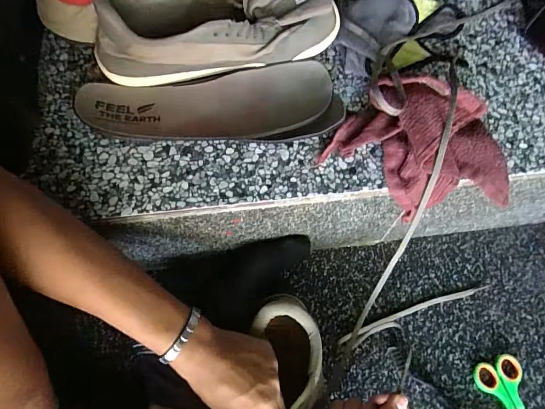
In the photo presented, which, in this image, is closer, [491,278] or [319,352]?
[319,352]

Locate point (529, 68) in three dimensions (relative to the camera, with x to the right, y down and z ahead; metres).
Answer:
(0.330, -0.174, 0.469)

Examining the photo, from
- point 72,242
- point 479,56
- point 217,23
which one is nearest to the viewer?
point 72,242

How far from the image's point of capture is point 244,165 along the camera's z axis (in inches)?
16.20

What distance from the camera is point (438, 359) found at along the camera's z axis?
489 mm

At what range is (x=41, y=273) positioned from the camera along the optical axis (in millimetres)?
307

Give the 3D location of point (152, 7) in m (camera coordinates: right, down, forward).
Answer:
(-0.134, -0.222, 0.432)

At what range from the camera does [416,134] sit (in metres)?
0.376

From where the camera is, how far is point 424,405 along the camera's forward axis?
1.530ft

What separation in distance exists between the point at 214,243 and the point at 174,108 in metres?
0.169

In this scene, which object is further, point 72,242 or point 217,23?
point 217,23

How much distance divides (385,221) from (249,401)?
10.50 inches

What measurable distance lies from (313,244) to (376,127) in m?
0.195

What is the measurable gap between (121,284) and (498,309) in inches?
19.40

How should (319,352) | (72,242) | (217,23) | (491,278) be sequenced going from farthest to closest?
(491,278) → (319,352) → (217,23) → (72,242)

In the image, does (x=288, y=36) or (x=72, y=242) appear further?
(x=288, y=36)

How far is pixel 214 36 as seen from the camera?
39.0 centimetres

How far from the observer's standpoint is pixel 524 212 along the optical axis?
0.523 metres

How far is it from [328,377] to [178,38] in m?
0.436

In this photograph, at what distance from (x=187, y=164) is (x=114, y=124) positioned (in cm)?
8.9

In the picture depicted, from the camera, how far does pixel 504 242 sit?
556 mm

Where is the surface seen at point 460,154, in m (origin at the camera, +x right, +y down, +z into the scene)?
(0.204, -0.054, 0.397)

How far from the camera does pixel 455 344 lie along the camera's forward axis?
49.7 cm
